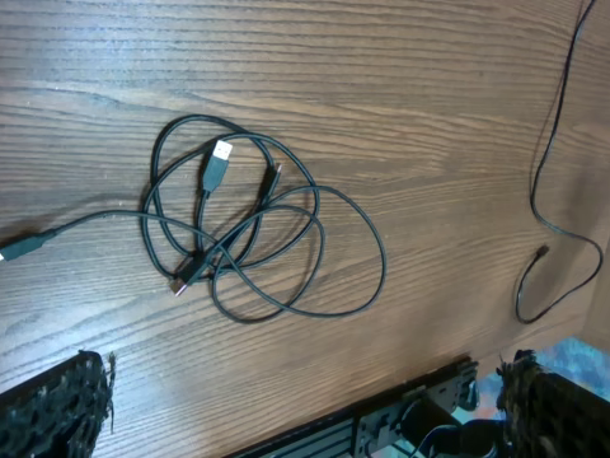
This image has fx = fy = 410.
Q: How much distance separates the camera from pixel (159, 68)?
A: 11.9 in
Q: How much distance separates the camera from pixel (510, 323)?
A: 27.3 in
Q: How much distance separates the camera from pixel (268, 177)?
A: 14.7 in
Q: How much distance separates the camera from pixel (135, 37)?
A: 11.3 in
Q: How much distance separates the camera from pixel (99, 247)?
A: 12.4 in
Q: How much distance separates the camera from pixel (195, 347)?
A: 15.1 in
